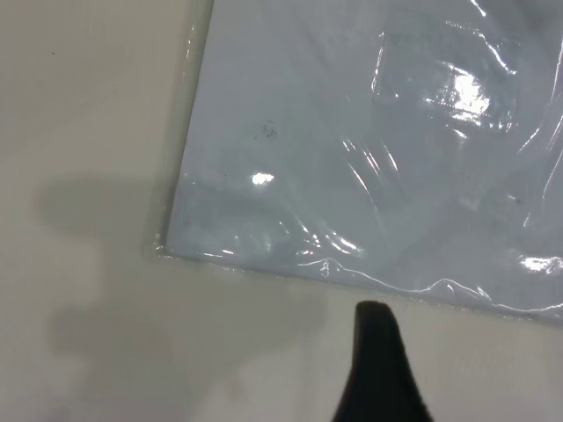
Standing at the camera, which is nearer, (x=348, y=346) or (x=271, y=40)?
(x=348, y=346)

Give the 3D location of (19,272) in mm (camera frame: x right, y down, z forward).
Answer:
(-143, 30, 290)

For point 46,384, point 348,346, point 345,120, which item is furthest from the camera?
point 345,120

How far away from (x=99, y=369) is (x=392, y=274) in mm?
181

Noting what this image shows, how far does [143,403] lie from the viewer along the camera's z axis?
30.3 centimetres

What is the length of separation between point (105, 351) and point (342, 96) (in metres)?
0.205

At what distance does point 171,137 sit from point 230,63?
0.187ft

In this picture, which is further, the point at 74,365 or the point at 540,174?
the point at 540,174

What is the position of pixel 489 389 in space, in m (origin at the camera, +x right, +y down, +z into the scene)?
(0.132, 0.113, 0.356)

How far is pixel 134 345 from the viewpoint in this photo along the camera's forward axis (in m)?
0.303

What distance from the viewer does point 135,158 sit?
1.009 feet

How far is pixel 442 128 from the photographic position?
1.152ft

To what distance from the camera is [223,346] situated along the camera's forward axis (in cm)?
31.5

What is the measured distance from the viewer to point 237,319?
31.7 cm

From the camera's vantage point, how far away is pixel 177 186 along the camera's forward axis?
31.1 centimetres

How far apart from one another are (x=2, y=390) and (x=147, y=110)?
0.170m

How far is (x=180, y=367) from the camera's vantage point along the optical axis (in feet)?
1.012

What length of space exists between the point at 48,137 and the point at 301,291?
167mm

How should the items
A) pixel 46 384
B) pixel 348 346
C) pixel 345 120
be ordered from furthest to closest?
pixel 345 120 → pixel 46 384 → pixel 348 346

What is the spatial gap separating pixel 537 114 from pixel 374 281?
0.533ft

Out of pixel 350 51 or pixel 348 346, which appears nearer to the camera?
pixel 348 346

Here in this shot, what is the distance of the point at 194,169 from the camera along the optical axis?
12.34 inches

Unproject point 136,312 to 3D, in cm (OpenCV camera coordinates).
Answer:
(-8.5, 5.4, 30.4)
